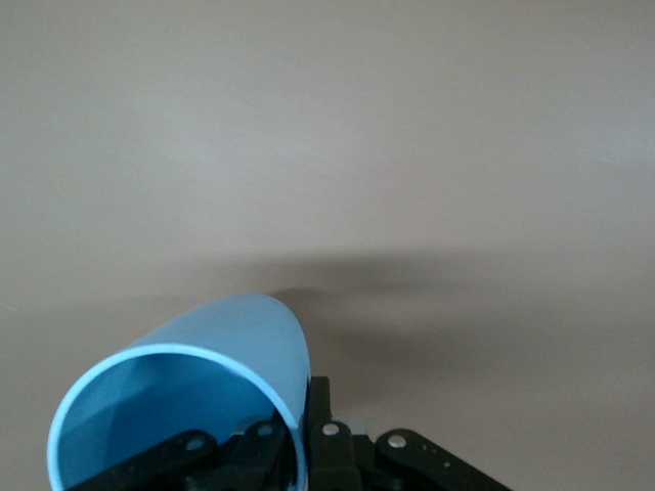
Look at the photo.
Is the surface at [566, 303] farther from the camera than the surface at [385, 447], or is it the other way around?
surface at [566, 303]
Please report the distance between the lens and the surface at [475, 345]. [mm] Digits only.
295
Estimate depth: the surface at [490, 395]. [mm] Digits only.
301
